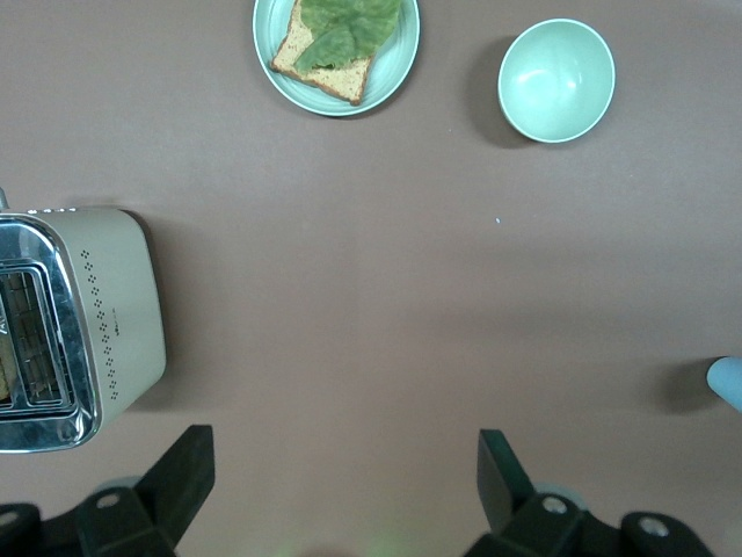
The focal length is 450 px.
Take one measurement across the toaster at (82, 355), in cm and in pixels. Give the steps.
Real size ≈ 26.0 cm
Opposite edges: (82, 208), (82, 442)
Apparent size = 442 - 208 = 234 px
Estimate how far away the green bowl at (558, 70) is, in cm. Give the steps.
Real size ≈ 13.3 cm
Opposite edges: (499, 80), (615, 80)
Apparent size = 615 - 499 = 116 px
Distance from the camera = focal length · real size / apparent size = 450 · 13.3 / 116 = 51.6 cm
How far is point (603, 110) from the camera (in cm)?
52.4
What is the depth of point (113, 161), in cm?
58.3
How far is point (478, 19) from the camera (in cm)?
55.0
